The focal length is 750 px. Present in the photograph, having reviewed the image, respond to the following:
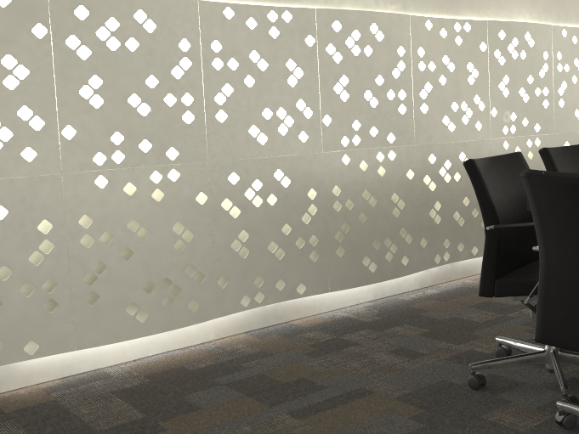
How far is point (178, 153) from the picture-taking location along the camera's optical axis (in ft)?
9.93

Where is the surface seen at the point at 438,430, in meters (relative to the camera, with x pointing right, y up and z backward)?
(0.43, -0.61, -2.17)

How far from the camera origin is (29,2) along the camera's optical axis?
264 centimetres

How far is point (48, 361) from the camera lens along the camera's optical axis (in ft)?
9.31

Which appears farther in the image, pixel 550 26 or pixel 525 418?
pixel 550 26

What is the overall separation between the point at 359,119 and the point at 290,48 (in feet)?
1.66

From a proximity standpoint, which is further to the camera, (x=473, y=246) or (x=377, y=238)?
(x=473, y=246)

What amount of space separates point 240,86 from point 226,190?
1.45ft

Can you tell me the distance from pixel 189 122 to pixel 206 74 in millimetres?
210

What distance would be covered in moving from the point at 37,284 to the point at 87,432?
641 millimetres

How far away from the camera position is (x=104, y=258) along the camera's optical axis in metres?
2.87

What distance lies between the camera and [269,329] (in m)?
3.35

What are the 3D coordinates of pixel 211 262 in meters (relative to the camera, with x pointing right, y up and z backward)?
(-0.32, -0.19, -3.13)

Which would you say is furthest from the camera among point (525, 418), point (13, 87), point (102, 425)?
point (13, 87)

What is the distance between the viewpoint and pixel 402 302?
3.67 m

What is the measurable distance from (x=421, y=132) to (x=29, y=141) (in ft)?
6.36

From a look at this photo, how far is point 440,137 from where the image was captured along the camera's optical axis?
3.86 m

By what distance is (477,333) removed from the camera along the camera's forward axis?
3082mm

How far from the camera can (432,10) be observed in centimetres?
387

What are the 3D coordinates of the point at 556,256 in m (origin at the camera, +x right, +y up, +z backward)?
(0.66, -0.10, -1.84)

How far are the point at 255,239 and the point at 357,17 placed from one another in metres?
1.15

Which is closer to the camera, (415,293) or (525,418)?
(525,418)

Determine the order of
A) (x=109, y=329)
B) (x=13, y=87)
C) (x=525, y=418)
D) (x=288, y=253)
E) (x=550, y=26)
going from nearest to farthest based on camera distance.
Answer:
(x=525, y=418) < (x=13, y=87) < (x=109, y=329) < (x=288, y=253) < (x=550, y=26)
